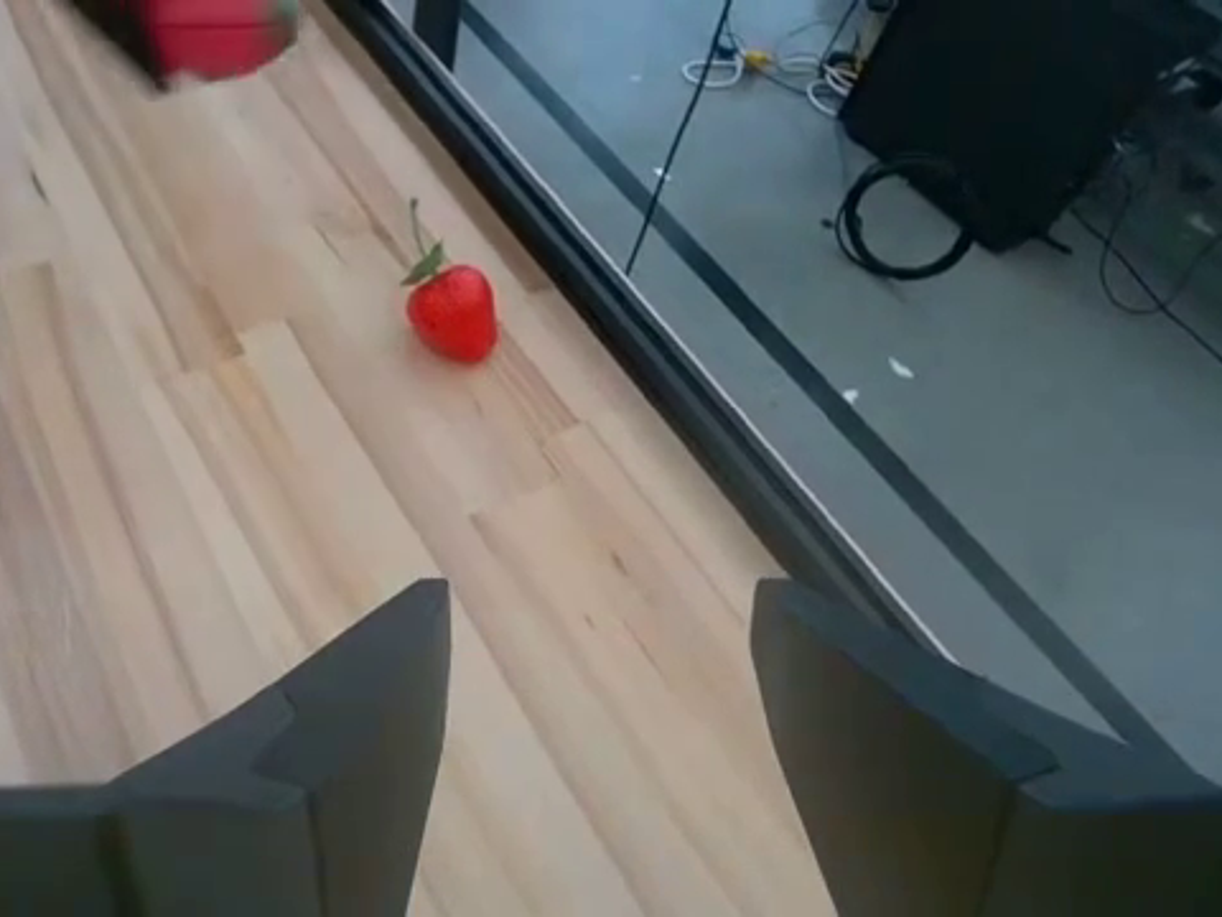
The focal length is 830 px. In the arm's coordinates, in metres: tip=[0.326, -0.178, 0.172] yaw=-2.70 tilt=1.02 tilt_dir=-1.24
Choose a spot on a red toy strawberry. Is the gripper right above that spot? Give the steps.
Red toy strawberry: at (449, 304)
Going straight down, the gripper lands at: (460, 884)
Offset right in the image ≈ -0.021 m
Offset up in the image ≈ 0.219 m
Image right, in the arm's axes = (cos(yaw), sin(yaw)) = (cos(-2.70), sin(-2.70)) = (-0.904, -0.427)
Image up, in the arm's axes = (-sin(yaw), cos(yaw)) = (0.427, -0.904)
Move = offset right * image right + offset up * image up = -0.021 * (-0.904, -0.427) + 0.219 * (0.427, -0.904) = (0.112, -0.189) m
New position = tip + move = (0.326, -0.178) + (0.112, -0.189) = (0.438, -0.367) m
Distance to move = sqrt(0.112^2 + (-0.189)^2) = 0.220 m
Lined up (within 0.02 m)? 0.220 >= 0.02, so no
